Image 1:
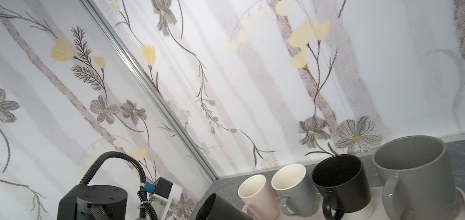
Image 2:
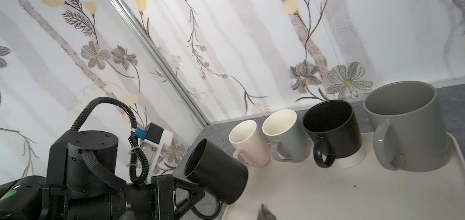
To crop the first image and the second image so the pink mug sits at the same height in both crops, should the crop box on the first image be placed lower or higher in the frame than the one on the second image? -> lower
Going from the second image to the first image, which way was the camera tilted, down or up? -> up
